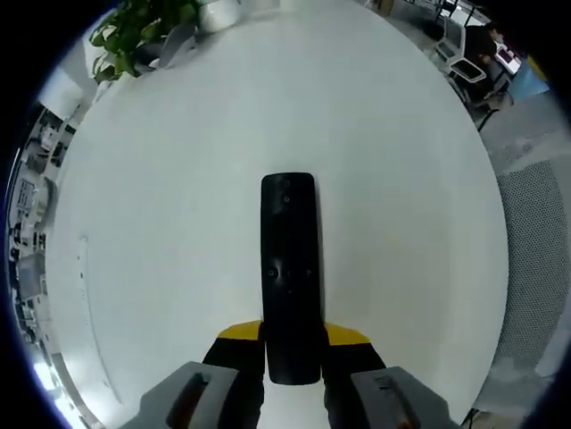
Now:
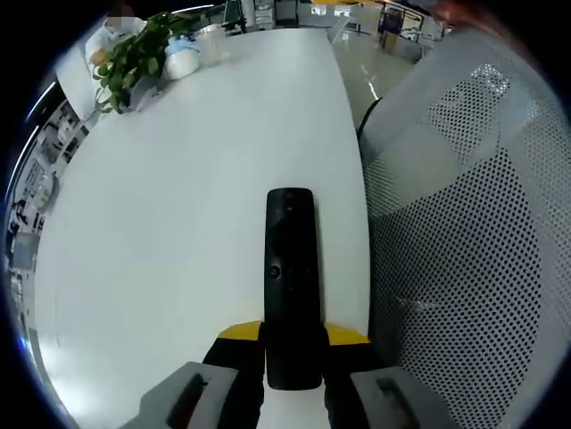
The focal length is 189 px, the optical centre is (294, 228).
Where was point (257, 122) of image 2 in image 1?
[413, 100]
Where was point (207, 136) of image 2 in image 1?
[369, 100]
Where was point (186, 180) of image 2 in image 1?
[385, 155]
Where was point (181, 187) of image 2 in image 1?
[384, 164]
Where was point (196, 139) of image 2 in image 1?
[356, 101]
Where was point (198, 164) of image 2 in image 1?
[387, 136]
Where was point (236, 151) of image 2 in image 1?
[420, 131]
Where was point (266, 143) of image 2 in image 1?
[437, 128]
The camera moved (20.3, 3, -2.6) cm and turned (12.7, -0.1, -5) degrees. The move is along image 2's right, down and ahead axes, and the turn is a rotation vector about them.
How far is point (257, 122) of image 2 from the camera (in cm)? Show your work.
Same point in image 1: (413, 100)
Lens distortion: too large to triangulate
Depth ≈ 20.9 cm
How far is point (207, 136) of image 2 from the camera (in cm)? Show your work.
Same point in image 1: (369, 100)
Lens distortion: too large to triangulate
Depth ≈ 20.6 cm
